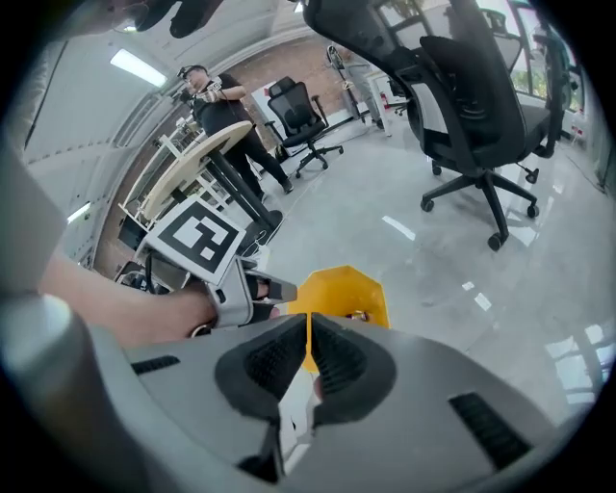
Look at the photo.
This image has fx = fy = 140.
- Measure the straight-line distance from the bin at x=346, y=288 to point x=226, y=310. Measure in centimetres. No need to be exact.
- About 35cm.
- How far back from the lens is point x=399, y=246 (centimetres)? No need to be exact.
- About 59cm.
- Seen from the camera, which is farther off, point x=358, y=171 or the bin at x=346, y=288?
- Point x=358, y=171.
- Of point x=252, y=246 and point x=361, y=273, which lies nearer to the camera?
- Point x=361, y=273.
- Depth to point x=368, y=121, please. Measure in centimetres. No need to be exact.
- About 229cm.
